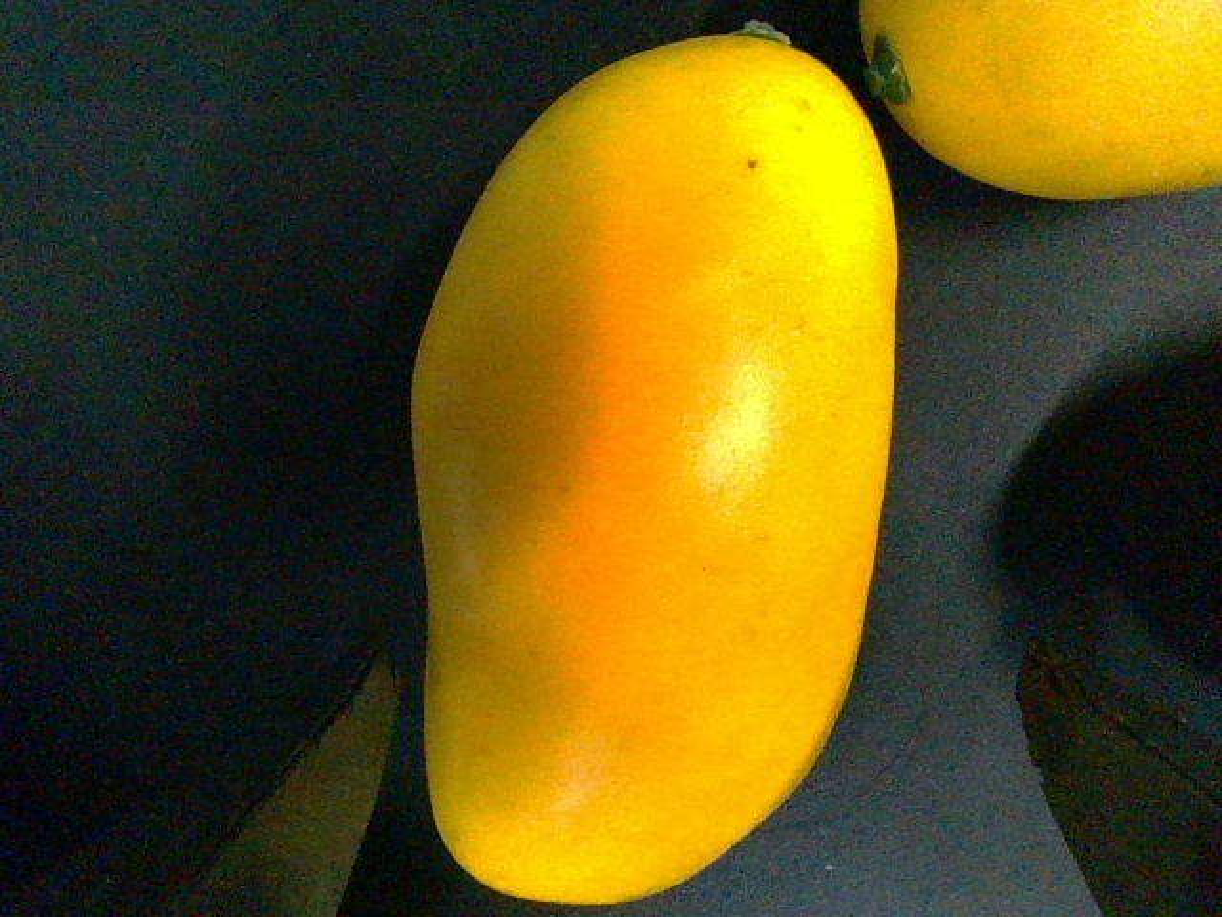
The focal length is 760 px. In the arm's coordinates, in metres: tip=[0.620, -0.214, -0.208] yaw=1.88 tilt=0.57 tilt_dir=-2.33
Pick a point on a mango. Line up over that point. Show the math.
Mango: pixel (659, 480)
Spot straight below the gripper: (671, 638)
Error right in the picture ≈ 0.004 m
Error up in the picture ≈ 0.022 m
Picture right, in the arm's axes = (cos(yaw), sin(yaw)) = (cos(1.88), sin(1.88)) = (-0.304, 0.953)
Picture up, in the arm's axes = (-sin(yaw), cos(yaw)) = (-0.953, -0.304)
Move = error right × picture right + error up × picture up = 0.004 × (-0.304, 0.953) + 0.022 × (-0.953, -0.304) = (-0.022, -0.003) m
Goal = tip + move = (0.620, -0.214) + (-0.022, -0.003) = (0.598, -0.217) m
Distance to move = √((-0.022)² + (-0.003)²) = 0.022 m
Lined up to begin with (within 0.02 m)? 0.022 ≥ 0.02, so no
